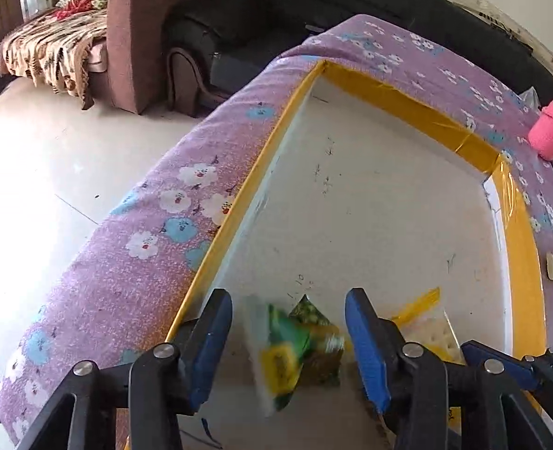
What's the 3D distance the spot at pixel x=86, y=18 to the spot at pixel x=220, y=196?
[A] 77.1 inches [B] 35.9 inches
[A]
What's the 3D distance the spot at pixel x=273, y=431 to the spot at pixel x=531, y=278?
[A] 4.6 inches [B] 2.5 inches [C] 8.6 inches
[C]
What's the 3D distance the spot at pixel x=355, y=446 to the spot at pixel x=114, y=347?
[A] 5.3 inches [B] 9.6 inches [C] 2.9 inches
[A]
